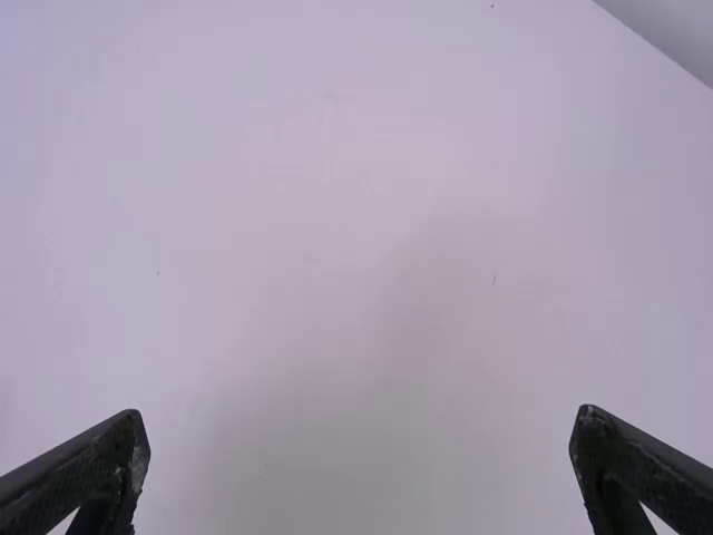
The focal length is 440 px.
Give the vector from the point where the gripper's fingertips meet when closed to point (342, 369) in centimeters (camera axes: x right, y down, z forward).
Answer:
(-0.8, 0.9, 10.4)

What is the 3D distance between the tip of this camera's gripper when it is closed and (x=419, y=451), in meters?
0.112

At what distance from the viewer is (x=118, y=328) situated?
188mm

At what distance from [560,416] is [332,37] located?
234 mm

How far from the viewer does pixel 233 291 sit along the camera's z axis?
200 millimetres

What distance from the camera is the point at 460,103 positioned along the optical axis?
0.810ft

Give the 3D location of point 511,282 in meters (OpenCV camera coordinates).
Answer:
(0.079, 0.005, 0.223)

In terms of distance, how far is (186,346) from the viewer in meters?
0.190

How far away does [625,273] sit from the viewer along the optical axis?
23.6cm

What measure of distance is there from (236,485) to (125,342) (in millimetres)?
77

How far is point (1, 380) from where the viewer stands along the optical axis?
176 mm

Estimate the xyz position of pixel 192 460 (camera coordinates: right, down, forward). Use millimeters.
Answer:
(-68, 78, 179)

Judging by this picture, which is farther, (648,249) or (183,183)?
(648,249)

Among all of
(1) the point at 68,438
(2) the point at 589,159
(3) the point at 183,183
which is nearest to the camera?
(1) the point at 68,438

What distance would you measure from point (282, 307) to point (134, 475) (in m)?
0.115

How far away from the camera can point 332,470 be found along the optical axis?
0.187m

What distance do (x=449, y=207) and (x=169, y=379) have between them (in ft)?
0.514

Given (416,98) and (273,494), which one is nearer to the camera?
(273,494)

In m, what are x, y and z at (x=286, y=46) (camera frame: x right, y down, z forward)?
(-0.039, -0.124, 0.238)

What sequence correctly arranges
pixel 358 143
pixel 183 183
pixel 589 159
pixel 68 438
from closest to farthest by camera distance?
pixel 68 438 → pixel 183 183 → pixel 358 143 → pixel 589 159

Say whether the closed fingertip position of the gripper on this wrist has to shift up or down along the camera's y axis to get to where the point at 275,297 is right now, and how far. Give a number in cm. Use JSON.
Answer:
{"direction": "up", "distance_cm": 2.4}

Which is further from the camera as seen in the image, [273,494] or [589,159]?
[589,159]

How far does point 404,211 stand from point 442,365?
79mm

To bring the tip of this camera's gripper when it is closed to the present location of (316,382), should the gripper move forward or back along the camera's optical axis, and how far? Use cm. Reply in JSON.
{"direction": "forward", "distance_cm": 10.0}

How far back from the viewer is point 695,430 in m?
0.218

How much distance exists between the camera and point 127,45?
0.733 ft

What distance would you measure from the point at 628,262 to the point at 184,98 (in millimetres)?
251
